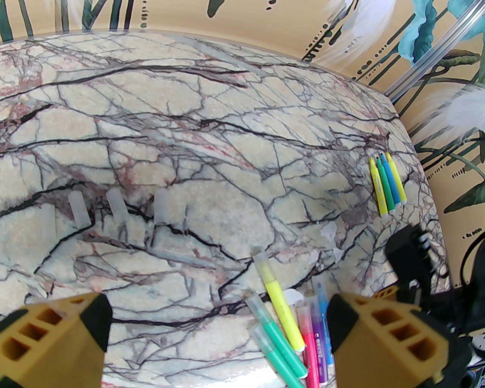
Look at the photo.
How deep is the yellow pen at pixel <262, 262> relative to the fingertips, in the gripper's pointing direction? The forward offset of the yellow pen at pixel <262, 262> from the gripper's fingertips along the approach axis is 137mm.
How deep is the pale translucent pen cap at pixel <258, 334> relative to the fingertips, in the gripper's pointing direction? The forward offset of the pale translucent pen cap at pixel <258, 334> from the gripper's fingertips along the approach axis is 70mm.
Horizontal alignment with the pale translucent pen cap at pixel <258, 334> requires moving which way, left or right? In the photo, the pale translucent pen cap at pixel <258, 334> is found to the right of the gripper.
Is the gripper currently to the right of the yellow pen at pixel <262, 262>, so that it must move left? nope
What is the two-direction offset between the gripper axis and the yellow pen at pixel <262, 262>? The alignment correction needed for the yellow pen at pixel <262, 262> in the tool frame is 57mm to the right and 113mm down.
